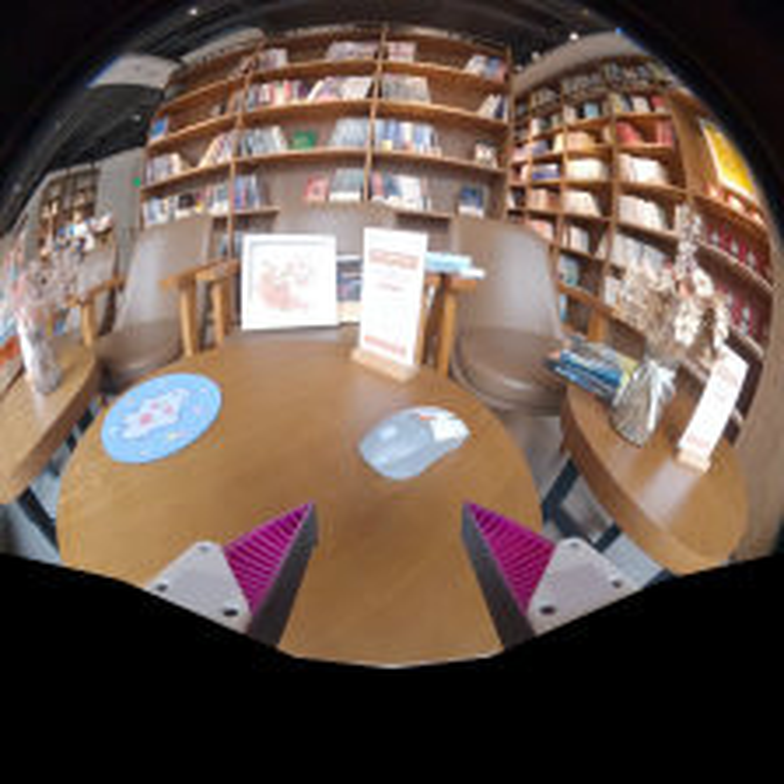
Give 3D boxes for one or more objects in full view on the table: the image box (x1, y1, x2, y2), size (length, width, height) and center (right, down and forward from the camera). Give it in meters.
1. gray computer mouse: [360, 406, 469, 480], [0.112, 0.052, 0.039], [0.026, 0.052, 0.319] m

